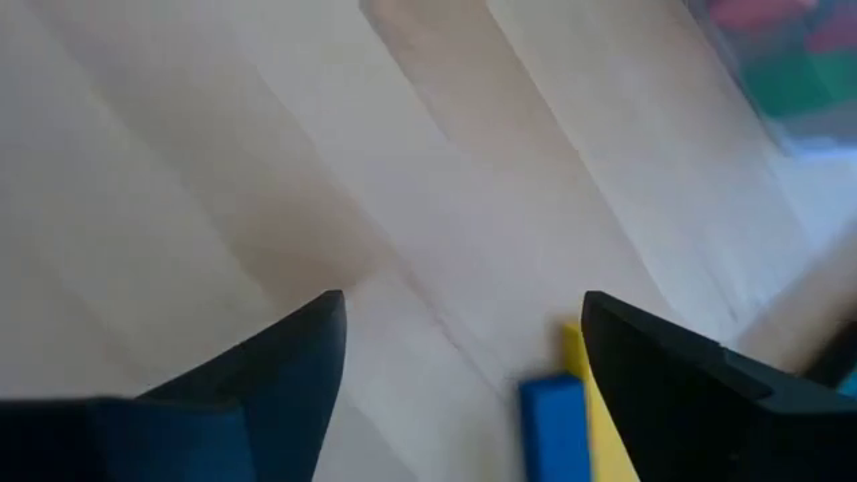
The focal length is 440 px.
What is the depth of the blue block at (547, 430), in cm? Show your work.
Physical size ≈ 2.6 cm
Edge pixels: (523, 432), (586, 427)
Size in pixels = √((586 - 523)² + (432 - 427)²) = 63 px
Distance from the camera = focal length · physical size / size in pixels = 440 · 2.6 / 63 = 18.2 cm
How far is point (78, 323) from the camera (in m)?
0.146
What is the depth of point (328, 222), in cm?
16.7
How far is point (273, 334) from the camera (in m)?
0.077
